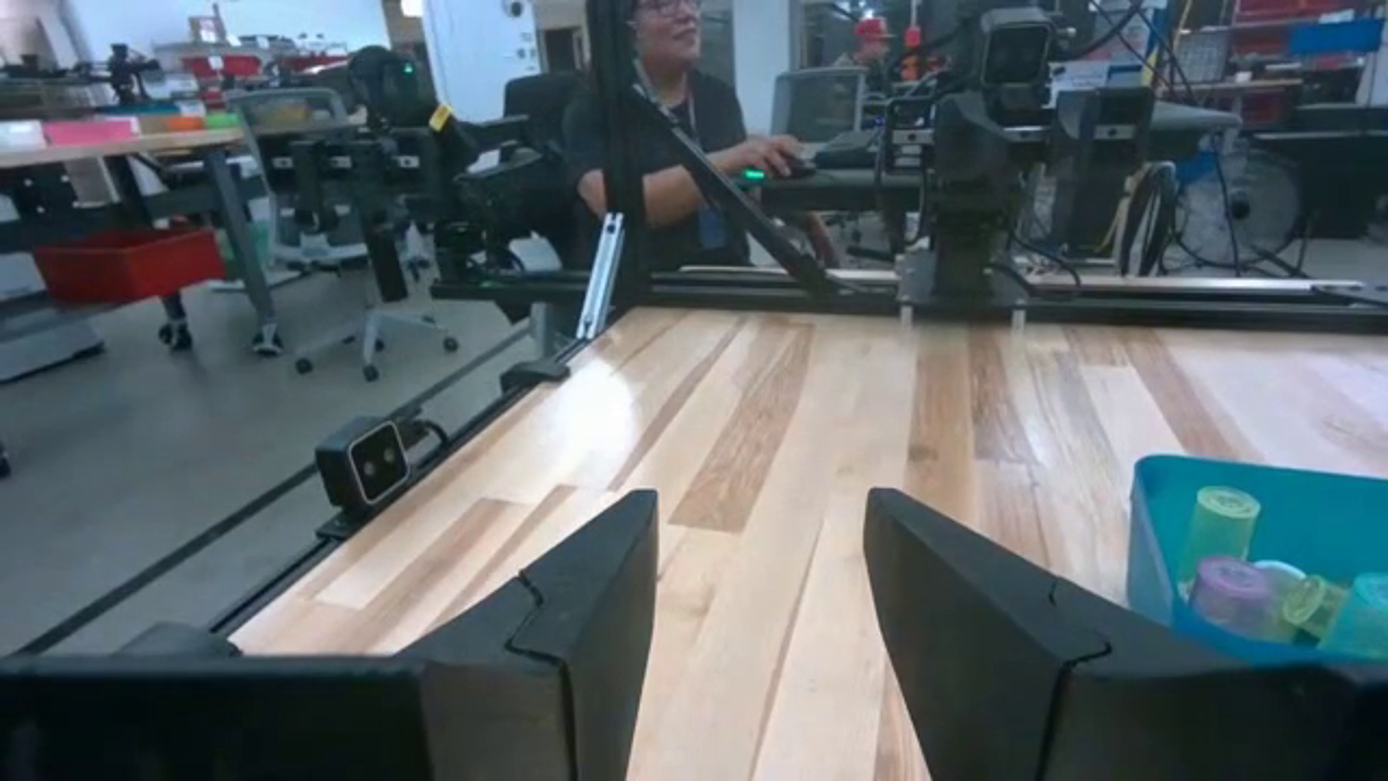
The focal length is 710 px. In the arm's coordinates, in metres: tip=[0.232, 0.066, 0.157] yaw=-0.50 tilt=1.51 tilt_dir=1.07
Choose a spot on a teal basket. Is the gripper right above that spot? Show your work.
Teal basket: pixel (1324, 521)
Spot straight below the gripper: below the picture
Error right in the picture ≈ 0.267 m
Error up in the picture ≈ 0.170 m
Picture right, in the arm's axes = (cos(yaw), sin(yaw)) = (cos(-0.50), sin(-0.50)) = (0.878, -0.479)
Picture up, in the arm's axes = (-sin(yaw), cos(yaw)) = (0.479, 0.878)
Move = error right × picture right + error up × picture up = 0.267 × (0.878, -0.479) + 0.170 × (0.479, 0.878) = (0.316, 0.021) m
New position = tip + move = (0.232, 0.066) + (0.316, 0.021) = (0.548, 0.087) m
Distance to move = √(0.316² + 0.021²) = 0.317 m
Lined up (within 0.02 m)? 0.317 ≥ 0.02, so no
